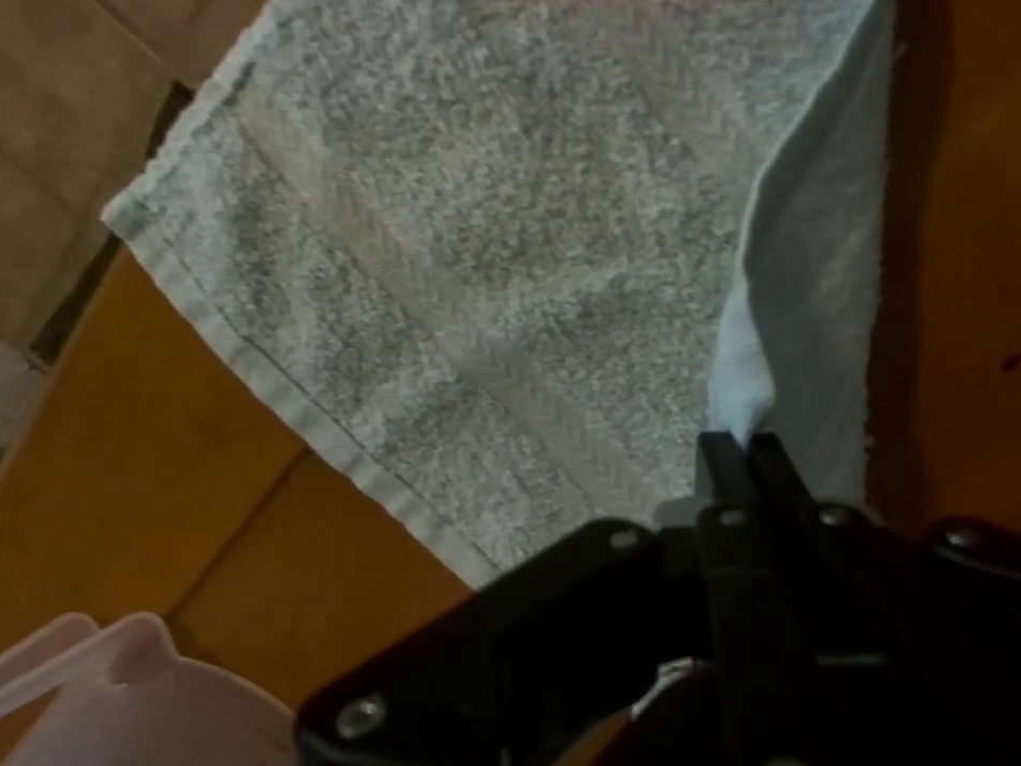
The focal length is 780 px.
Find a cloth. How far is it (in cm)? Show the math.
Pixel: (496, 216)
Edge pixels: (165, 293), (875, 293)
Apparent size = 875 - 165 = 710 px
Physical size: about 21.3 cm
Depth = focal length * physical size / apparent size = 780 * 21.3 / 710 = 23.4 cm
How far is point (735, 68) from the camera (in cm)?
19.6
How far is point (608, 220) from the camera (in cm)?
21.7
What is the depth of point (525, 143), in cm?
20.9
